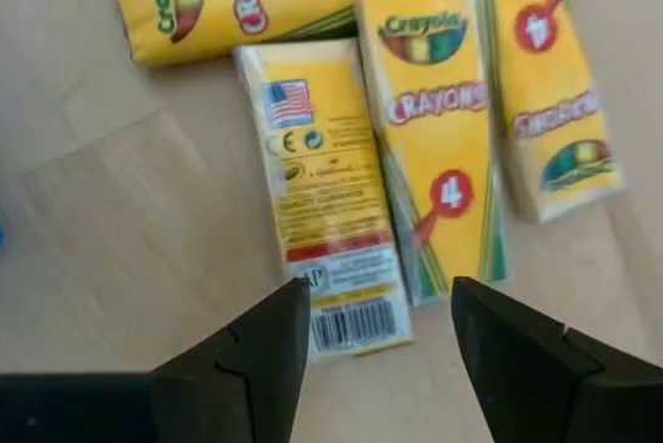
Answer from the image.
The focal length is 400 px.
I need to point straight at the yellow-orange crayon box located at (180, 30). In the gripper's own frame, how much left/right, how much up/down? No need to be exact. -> The gripper should go 5 cm left and 7 cm up.
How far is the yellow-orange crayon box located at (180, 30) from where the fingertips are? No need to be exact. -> 9 cm from the fingertips.
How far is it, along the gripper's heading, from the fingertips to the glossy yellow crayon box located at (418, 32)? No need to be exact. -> Something like 4 cm.
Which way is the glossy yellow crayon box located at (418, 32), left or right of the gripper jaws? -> Right!
